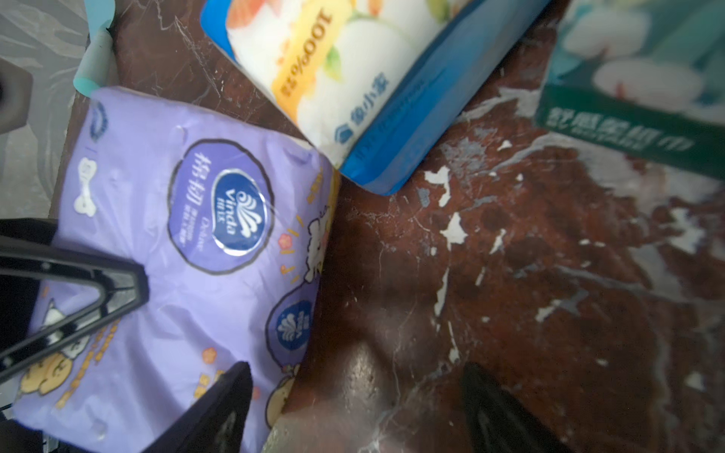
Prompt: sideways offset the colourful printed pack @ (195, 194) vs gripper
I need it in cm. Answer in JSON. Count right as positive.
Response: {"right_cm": -6.1}

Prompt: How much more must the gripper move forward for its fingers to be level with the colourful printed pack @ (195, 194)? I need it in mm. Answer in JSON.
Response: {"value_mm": 28}

